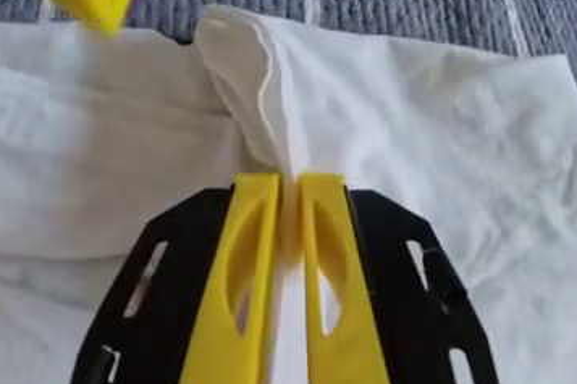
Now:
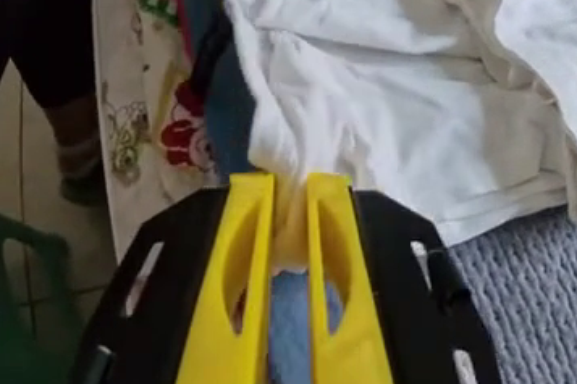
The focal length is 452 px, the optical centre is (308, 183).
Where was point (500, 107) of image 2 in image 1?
hidden
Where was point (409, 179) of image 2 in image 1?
out of view
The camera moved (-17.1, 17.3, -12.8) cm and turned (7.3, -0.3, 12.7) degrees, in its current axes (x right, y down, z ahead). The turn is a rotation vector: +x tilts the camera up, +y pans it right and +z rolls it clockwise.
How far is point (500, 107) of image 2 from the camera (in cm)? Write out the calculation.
Same point in image 1: hidden, so can't triangulate
Depth ≈ 30.4 cm
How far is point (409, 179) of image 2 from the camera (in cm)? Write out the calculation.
Same point in image 1: out of view, so can't triangulate
Depth ≈ 27.0 cm
